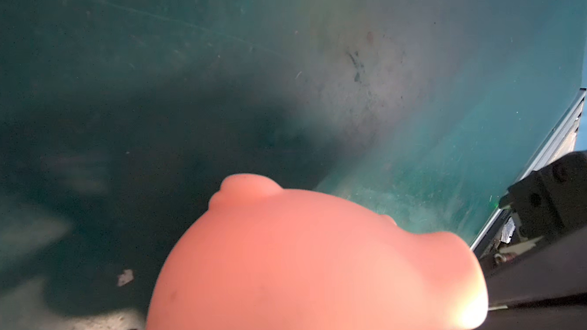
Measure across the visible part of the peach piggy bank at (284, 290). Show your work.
Physical size ≈ 9.9 cm
Edges: (154, 290), (485, 290)
Apparent size = 485 - 154 = 331 px
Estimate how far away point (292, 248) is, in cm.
8.0
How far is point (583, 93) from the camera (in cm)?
48.0
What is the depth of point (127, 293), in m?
0.12
